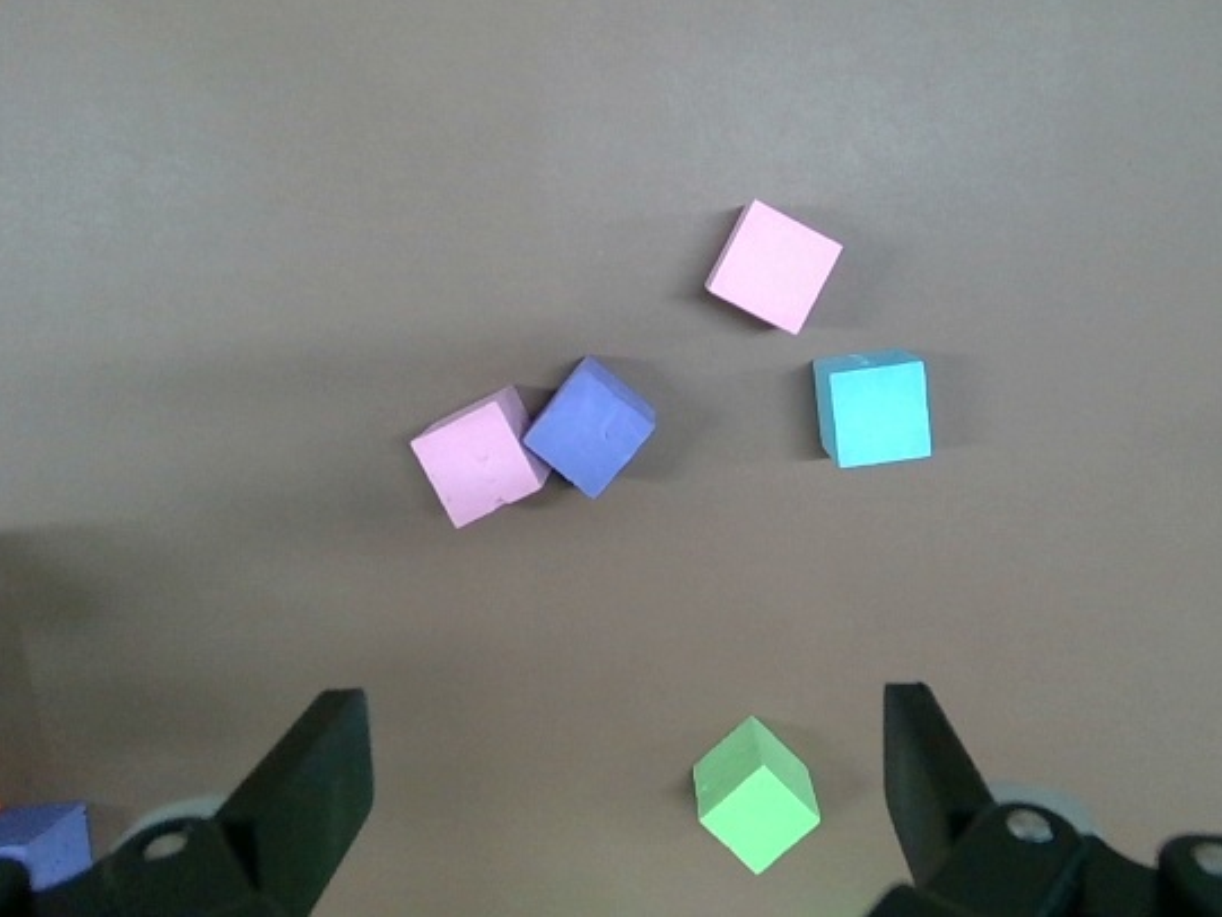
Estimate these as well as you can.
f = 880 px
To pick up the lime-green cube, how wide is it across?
8.2 cm.

